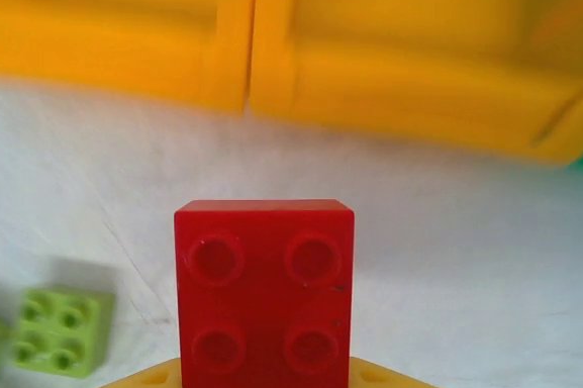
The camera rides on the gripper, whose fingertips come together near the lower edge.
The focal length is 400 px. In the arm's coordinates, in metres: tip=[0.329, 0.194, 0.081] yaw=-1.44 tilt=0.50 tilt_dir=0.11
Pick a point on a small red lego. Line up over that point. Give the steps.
Small red lego: at (266, 265)
Going straight down, the gripper lands at: (264, 380)
Gap right in the image ≈ 0.001 m
Gap up in the image ≈ 0.028 m
Image right, in the arm's axes = (cos(yaw), sin(yaw)) = (cos(-1.44), sin(-1.44)) = (0.130, -0.991)
Image up, in the arm's axes = (-sin(yaw), cos(yaw)) = (0.991, 0.130)
Move = gap right × image right + gap up × image up = 0.001 × (0.130, -0.991) + 0.028 × (0.991, 0.130) = (0.028, 0.003) m
Goal = tip + move = (0.329, 0.194) + (0.028, 0.003) = (0.357, 0.197) m
Distance to move = √(0.028² + 0.003²) = 0.028 m
Lined up to begin with (within 0.02 m)? 0.028 ≥ 0.02, so no
